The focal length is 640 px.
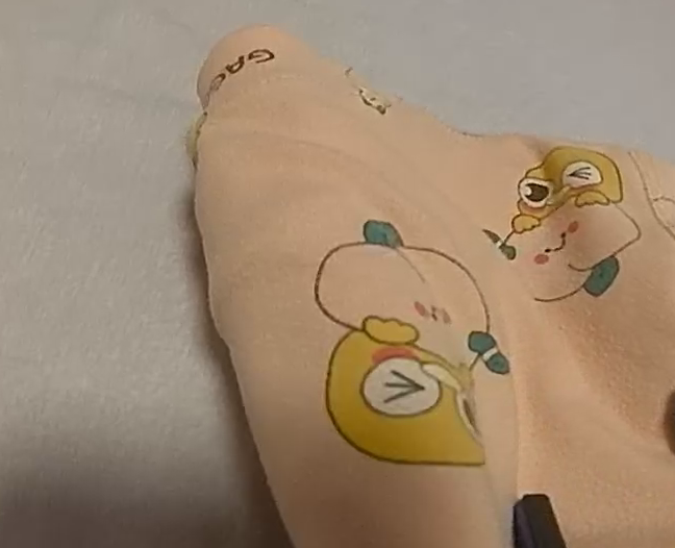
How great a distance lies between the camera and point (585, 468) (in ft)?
0.421

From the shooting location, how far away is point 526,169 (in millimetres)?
176

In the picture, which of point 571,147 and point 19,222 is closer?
point 19,222

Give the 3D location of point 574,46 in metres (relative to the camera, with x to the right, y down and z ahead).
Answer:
(0.092, -0.095, 0.238)

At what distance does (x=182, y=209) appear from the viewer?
6.04 inches

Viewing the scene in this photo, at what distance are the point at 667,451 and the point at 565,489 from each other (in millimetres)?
27

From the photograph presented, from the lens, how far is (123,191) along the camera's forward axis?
0.501 ft

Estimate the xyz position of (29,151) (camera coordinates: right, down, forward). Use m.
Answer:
(-0.082, -0.034, 0.154)

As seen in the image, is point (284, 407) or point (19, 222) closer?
point (284, 407)

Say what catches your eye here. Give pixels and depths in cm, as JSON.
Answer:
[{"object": "peach garment", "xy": [542, 320], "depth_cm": 15.0}]

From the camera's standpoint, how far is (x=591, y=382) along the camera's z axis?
141 mm

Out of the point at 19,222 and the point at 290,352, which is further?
the point at 19,222

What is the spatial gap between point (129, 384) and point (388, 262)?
0.058m

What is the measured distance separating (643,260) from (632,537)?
0.072m

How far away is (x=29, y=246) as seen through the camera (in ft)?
0.452

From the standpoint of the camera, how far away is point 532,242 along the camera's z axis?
16.4 centimetres

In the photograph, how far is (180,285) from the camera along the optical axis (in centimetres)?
14.2
